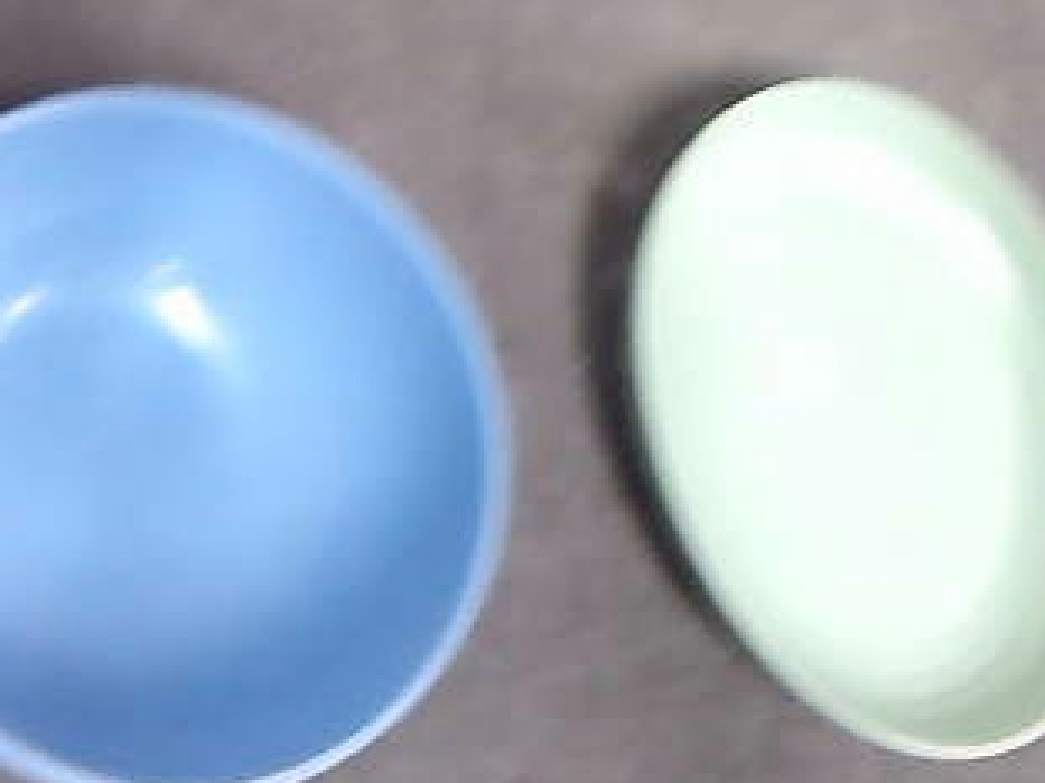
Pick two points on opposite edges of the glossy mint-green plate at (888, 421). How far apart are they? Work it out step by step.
Actual span: about 20.0 cm
Edge pixels: (733, 109), (1044, 732)
Span in the image = sqrt((1044 - 733)^2 + (732 - 109)^2) = 696 px
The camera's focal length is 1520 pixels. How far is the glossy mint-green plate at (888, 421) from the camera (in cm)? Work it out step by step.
Distance from the camera = focal length * actual span / span in the image = 1520 * 20.0 / 696 = 43.7 cm
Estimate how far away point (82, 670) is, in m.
0.306
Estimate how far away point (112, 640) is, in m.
0.314
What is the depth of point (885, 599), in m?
0.441
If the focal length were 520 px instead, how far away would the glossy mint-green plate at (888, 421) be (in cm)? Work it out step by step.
Distance from the camera = focal length * actual span / span in the image = 520 * 20.0 / 696 = 14.9 cm
